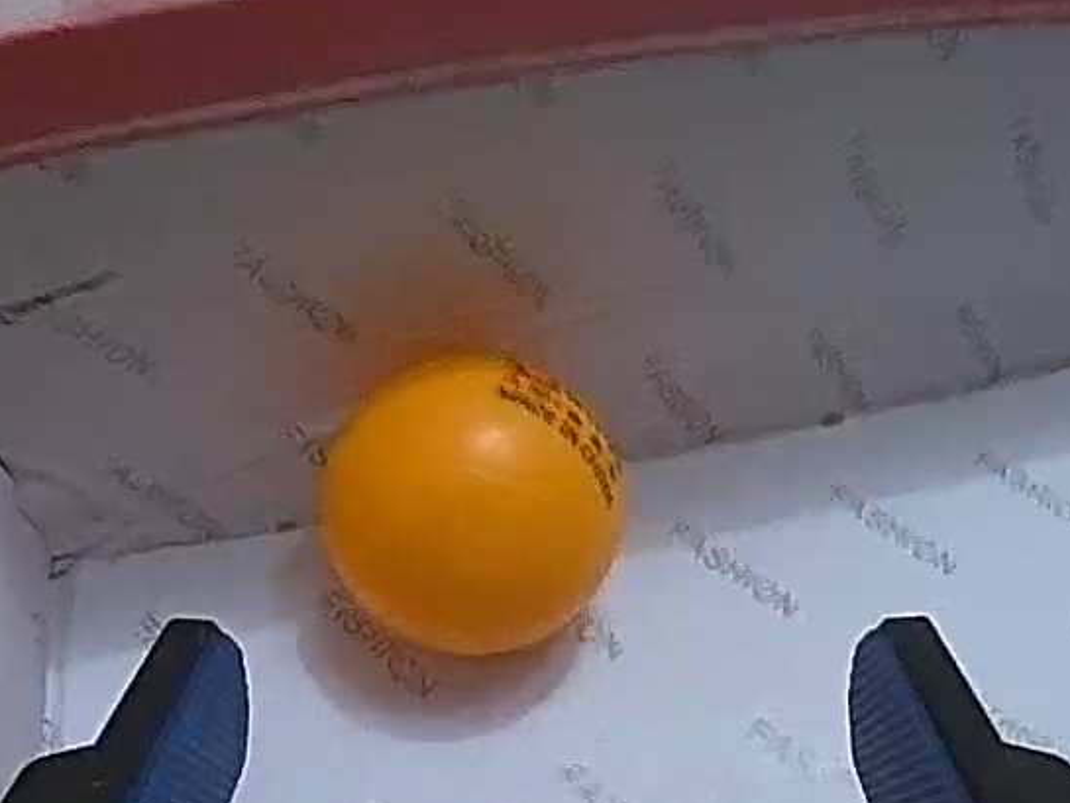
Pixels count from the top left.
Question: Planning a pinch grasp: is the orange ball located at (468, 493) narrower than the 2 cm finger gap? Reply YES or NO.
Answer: NO

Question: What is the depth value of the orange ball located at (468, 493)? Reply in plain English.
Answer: Somewhere near 14.4 cm.

